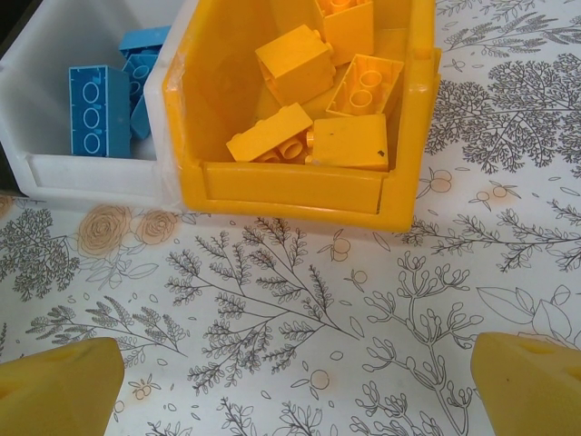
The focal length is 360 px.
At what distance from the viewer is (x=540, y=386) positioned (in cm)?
7.0

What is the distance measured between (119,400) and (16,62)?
0.203 m

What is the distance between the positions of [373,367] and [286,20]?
0.797 feet

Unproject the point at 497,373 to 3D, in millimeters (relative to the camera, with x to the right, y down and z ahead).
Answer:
(49, 37, 84)

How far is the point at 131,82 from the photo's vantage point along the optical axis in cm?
26.5

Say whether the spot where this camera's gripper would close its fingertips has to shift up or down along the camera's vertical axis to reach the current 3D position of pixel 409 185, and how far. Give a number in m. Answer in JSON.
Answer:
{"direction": "up", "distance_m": 0.049}

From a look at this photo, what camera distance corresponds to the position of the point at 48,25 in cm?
22.3

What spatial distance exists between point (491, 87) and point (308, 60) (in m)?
0.117

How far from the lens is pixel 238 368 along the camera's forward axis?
0.597 feet

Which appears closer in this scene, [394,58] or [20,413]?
[20,413]

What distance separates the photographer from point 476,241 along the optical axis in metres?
0.183

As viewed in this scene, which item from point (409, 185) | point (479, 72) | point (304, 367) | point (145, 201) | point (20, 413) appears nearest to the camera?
point (20, 413)

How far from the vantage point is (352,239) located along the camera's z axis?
0.650 feet

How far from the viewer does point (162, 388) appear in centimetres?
18.6

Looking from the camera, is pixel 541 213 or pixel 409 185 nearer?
pixel 409 185

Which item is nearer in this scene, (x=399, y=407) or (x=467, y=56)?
(x=399, y=407)

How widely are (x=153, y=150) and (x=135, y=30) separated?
9.8 cm

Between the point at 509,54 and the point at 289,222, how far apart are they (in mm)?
182

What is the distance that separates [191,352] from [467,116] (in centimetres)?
21.2

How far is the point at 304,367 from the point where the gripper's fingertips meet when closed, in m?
0.091

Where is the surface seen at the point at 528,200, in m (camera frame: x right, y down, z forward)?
(0.125, -0.009, 0.186)

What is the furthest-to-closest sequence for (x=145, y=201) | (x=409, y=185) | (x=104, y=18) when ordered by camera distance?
(x=104, y=18)
(x=145, y=201)
(x=409, y=185)

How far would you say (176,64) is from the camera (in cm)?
17.1

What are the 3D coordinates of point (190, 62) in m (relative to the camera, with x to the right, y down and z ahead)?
(-0.050, -0.076, 0.172)

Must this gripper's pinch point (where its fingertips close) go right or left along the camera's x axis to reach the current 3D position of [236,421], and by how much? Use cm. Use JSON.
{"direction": "left", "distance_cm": 2.9}

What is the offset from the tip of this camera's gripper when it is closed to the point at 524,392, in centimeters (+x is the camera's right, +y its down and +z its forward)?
(4.8, 0.2, -1.8)

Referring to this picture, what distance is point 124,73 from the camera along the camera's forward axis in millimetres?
231
